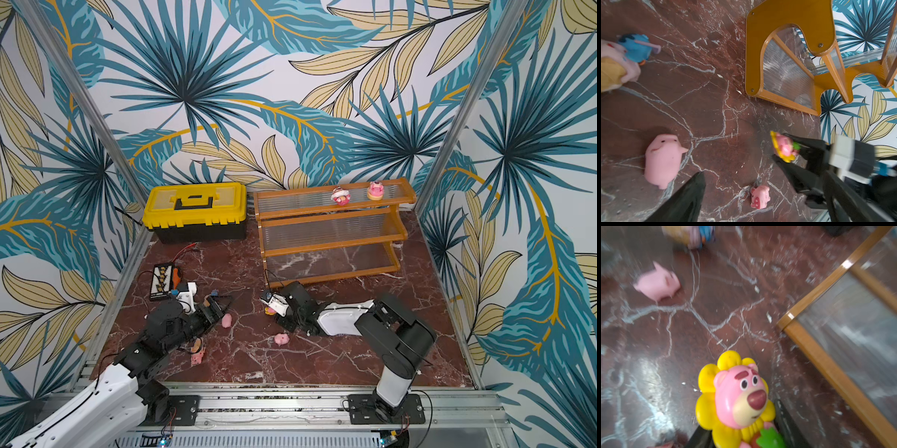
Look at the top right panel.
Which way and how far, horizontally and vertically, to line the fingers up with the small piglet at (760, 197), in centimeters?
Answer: Left 0.6cm, down 16.7cm.
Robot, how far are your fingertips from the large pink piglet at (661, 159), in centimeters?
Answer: 11.0cm.
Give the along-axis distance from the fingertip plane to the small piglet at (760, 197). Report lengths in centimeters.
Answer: 8.1cm.
